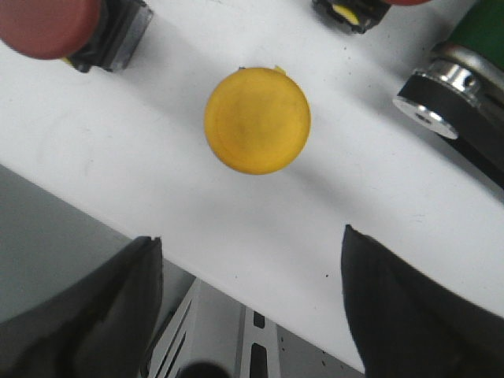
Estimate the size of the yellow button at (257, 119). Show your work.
Actual size ~ 3.7 cm
Edge pixels: (257, 68), (257, 173)
Size in pixels = 173 - 68 = 105 px
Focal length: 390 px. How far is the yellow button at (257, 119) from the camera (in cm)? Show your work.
Distance = focal length * actual size / size in pixels = 390 * 3.7 / 105 = 13.7 cm
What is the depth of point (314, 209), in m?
0.221
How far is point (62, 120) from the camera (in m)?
0.208
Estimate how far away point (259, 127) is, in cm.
13.5
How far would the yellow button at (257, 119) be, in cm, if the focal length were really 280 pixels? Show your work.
Distance = focal length * actual size / size in pixels = 280 * 3.7 / 105 = 9.9 cm
